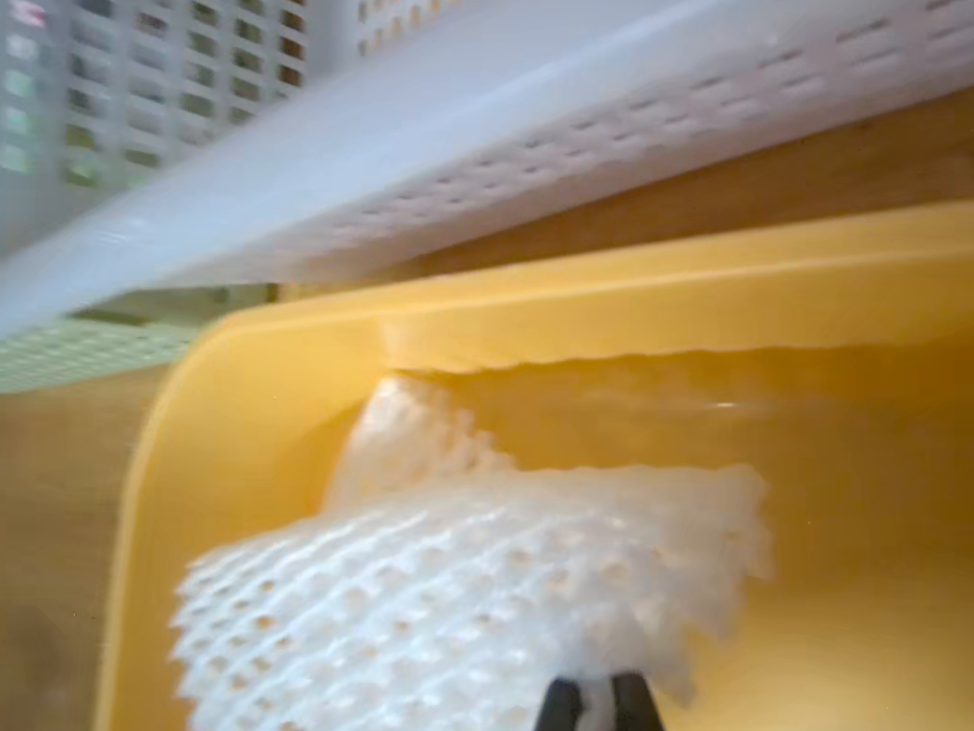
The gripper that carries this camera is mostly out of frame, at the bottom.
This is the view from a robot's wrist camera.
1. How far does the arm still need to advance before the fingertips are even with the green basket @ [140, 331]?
131 mm
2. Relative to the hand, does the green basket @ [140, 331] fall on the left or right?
Left
